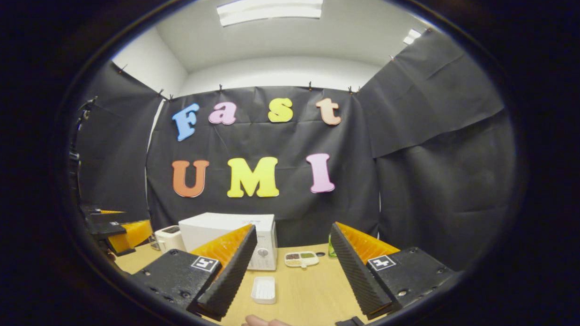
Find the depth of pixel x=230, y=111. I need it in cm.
104.2
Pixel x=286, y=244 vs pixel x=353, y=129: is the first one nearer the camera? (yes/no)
Yes.
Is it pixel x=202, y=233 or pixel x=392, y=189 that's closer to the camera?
pixel x=202, y=233
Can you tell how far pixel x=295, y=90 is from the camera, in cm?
115.8
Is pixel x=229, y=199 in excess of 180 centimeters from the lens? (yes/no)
No.
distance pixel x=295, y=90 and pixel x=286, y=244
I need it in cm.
136.7
